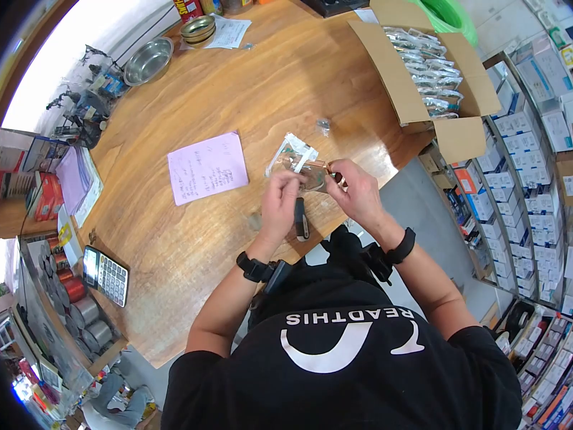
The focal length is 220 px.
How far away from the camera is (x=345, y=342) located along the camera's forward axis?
0.635 feet

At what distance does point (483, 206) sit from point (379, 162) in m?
0.987

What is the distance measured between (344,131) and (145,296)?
687 millimetres

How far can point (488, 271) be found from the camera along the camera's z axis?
120.8 cm

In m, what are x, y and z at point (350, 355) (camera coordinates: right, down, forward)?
(0.061, 0.141, 0.181)

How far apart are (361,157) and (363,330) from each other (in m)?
0.407

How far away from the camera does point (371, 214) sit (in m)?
0.309

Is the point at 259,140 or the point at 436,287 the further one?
the point at 259,140

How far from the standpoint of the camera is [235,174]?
0.486m

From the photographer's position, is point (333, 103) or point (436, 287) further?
point (333, 103)

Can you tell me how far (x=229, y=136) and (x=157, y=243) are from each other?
0.320 metres

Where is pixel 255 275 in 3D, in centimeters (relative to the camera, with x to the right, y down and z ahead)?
(-5.2, 9.8, 34.9)

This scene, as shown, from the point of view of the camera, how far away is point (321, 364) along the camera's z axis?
0.577 ft

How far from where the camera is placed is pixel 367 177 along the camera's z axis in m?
0.309

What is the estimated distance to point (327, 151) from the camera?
49.2cm

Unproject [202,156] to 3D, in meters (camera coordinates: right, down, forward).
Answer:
(-0.199, -0.135, 0.481)

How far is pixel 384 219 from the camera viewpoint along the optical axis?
1.030 feet

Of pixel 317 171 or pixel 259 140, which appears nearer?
pixel 317 171

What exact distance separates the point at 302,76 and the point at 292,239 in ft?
1.347

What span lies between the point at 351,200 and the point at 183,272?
0.433 m

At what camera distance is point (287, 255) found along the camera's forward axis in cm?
49.6
